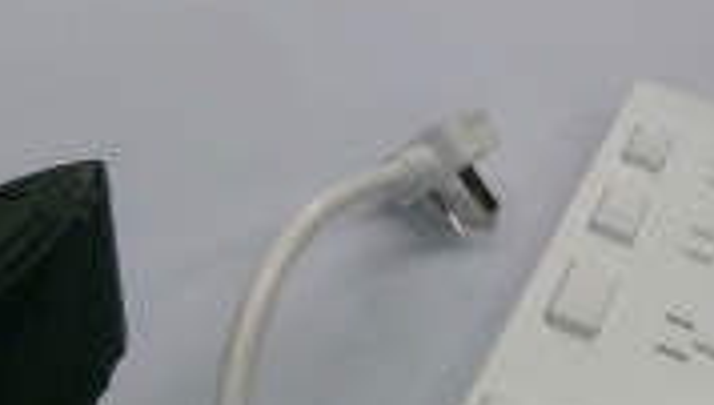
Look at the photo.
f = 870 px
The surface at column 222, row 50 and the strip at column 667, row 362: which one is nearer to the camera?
The strip at column 667, row 362.
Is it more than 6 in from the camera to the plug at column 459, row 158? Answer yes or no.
Yes.
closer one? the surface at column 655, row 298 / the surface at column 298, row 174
The surface at column 655, row 298.
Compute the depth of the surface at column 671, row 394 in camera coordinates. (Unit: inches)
8 in.
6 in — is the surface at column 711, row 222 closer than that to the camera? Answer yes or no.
No.
